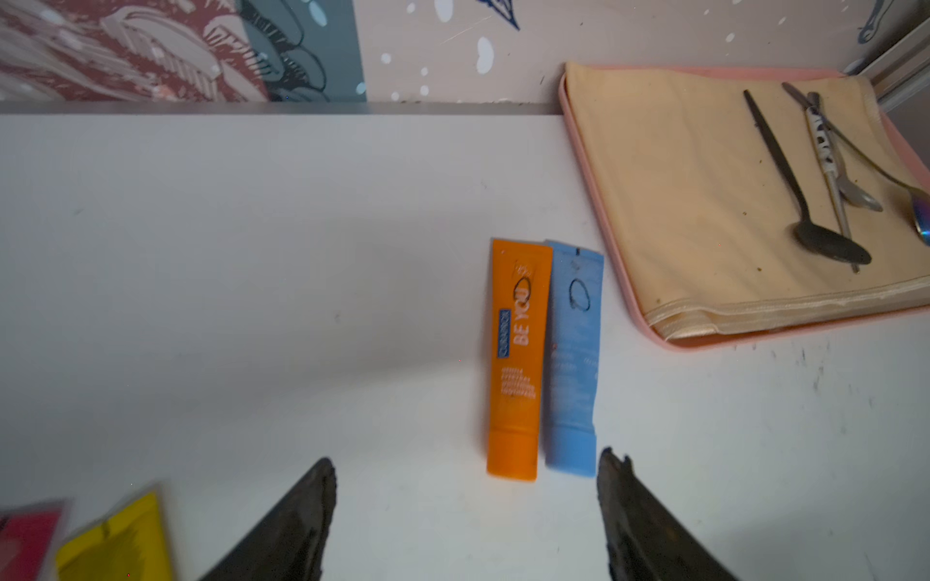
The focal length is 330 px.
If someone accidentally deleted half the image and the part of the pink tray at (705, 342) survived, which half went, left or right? left
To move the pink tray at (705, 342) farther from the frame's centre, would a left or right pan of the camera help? left
